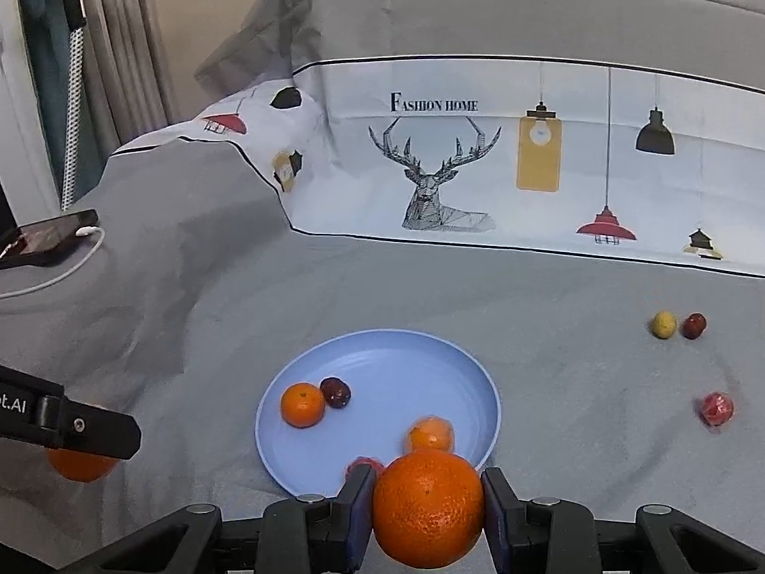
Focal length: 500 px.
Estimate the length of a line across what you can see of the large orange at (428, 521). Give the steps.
Actual size ≈ 3.2 cm
Opposite edges: (428, 449), (428, 568)
Size in the image = 568 - 449 = 119 px
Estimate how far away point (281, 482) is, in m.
0.355
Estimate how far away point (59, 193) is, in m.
0.835
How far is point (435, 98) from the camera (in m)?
0.661
